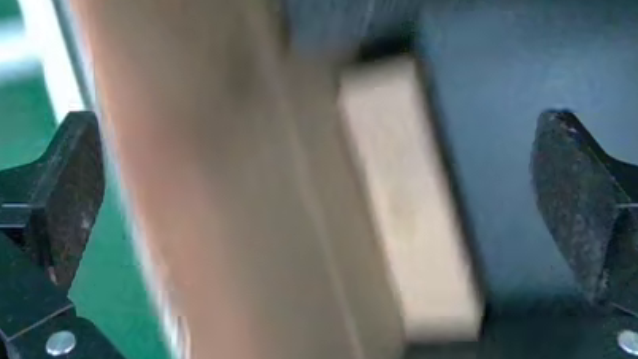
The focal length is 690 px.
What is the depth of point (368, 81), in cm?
41.9
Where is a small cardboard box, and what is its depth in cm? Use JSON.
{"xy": [403, 200], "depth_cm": 43.3}
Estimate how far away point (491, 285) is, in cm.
46.4
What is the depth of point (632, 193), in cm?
12.4
